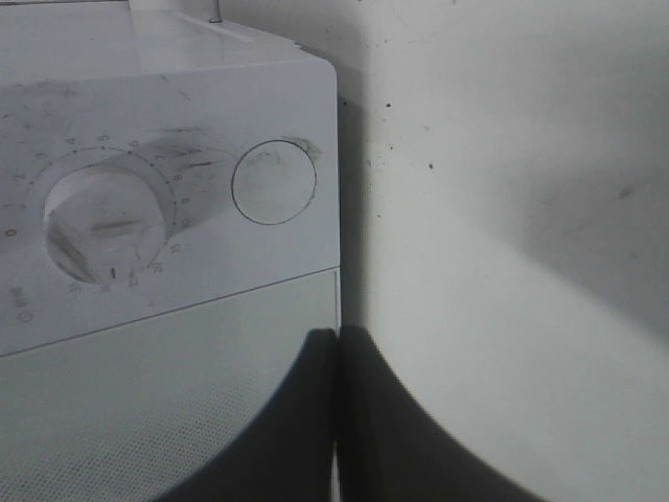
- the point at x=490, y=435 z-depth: 18.8cm
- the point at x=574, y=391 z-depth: 14.7cm
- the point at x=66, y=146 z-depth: 17.2cm
